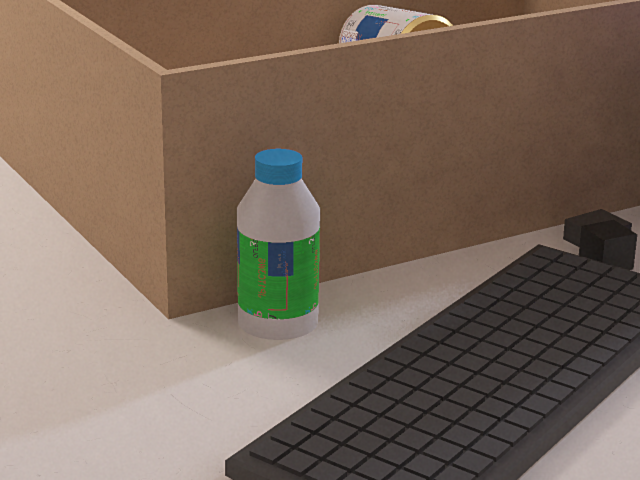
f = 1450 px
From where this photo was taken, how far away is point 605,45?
~42.4 inches.

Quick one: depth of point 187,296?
~38.2 inches.

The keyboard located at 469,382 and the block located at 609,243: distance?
~8.6 inches.

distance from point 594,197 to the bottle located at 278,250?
~12.7 inches.

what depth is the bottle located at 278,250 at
~36.2 inches.

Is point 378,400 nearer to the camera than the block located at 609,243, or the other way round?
Point 378,400.

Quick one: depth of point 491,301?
~37.9 inches.

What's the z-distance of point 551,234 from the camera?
~43.5 inches.

